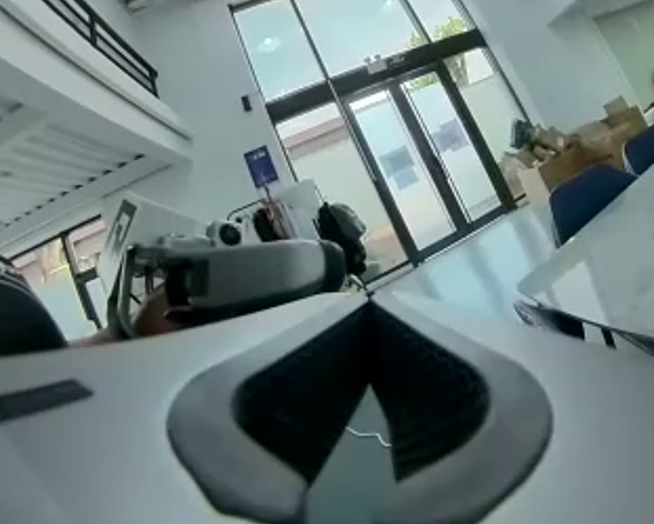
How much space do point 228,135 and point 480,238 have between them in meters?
3.436

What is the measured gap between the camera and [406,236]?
4.144 meters

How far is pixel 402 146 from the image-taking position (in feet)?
13.158

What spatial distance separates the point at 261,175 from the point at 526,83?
395.8 cm

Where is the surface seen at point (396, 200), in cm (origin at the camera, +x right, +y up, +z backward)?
(90.8, 77.5, -410.6)

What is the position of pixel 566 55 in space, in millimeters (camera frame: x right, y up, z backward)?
(3759, 2943, -3360)

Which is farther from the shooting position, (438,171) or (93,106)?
(438,171)

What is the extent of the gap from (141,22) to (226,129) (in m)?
2.182

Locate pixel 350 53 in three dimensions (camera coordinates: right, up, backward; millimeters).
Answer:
(259, 2835, -3749)

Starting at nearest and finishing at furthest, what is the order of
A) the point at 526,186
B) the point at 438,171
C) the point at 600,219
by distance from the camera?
1. the point at 600,219
2. the point at 526,186
3. the point at 438,171

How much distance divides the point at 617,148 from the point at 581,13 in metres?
2.865

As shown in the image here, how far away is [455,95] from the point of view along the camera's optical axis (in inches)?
152.19

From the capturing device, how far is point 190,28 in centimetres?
346.6

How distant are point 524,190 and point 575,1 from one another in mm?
3011

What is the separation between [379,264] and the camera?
418.4cm

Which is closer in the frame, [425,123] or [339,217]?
[339,217]

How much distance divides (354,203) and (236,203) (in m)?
1.464

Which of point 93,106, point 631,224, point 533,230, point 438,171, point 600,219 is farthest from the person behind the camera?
point 438,171

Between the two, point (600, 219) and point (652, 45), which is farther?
point (652, 45)

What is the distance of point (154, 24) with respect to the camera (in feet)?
11.230

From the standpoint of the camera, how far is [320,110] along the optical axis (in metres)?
3.905

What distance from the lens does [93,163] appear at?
119.49 inches

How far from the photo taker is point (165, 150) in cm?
305.7
